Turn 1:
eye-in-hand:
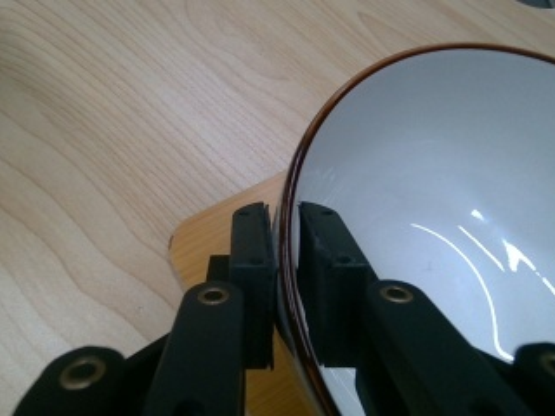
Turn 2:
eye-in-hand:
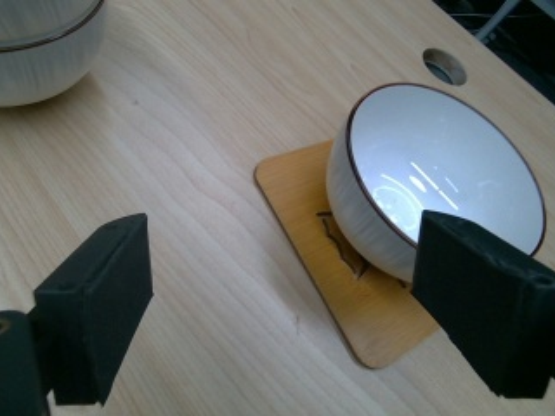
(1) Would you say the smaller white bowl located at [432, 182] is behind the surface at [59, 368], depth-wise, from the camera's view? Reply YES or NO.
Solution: YES
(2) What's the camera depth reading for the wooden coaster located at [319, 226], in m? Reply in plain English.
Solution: 0.234 metres, roughly.
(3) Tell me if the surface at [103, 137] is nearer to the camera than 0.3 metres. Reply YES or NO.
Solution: YES
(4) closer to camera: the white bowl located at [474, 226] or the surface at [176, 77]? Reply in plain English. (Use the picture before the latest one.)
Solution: That would be the white bowl located at [474, 226].
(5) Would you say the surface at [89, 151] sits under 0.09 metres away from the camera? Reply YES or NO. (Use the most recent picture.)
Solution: NO
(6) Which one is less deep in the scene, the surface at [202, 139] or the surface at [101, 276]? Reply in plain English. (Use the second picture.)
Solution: I'd say the surface at [101, 276].
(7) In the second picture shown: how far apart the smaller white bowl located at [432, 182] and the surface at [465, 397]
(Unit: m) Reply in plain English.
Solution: Just about 0.128 metres.
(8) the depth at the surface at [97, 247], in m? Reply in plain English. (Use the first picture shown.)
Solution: Its depth is about 0.141 metres.
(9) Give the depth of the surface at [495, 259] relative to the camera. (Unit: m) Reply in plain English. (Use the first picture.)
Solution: Somewhere near 0.138 metres.
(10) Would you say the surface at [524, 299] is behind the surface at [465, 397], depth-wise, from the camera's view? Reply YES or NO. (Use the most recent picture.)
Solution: NO
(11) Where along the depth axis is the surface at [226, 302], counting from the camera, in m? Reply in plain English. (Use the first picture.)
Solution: The surface at [226, 302] sits about 0.065 metres away.
